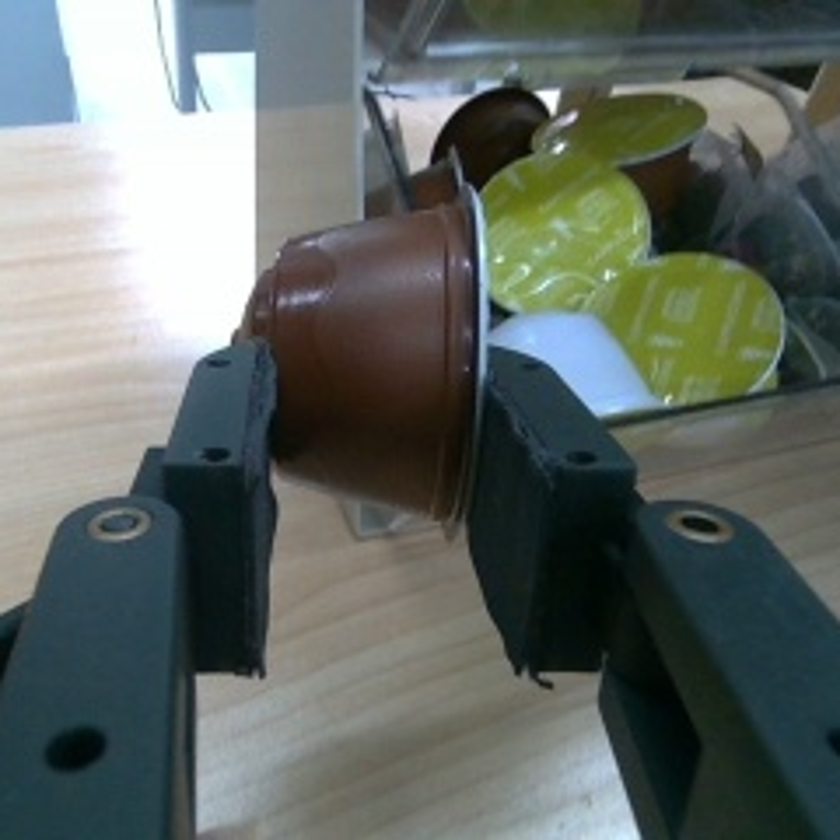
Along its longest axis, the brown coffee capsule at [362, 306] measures 3.8 cm.
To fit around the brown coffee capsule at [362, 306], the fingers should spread 2.6 cm.
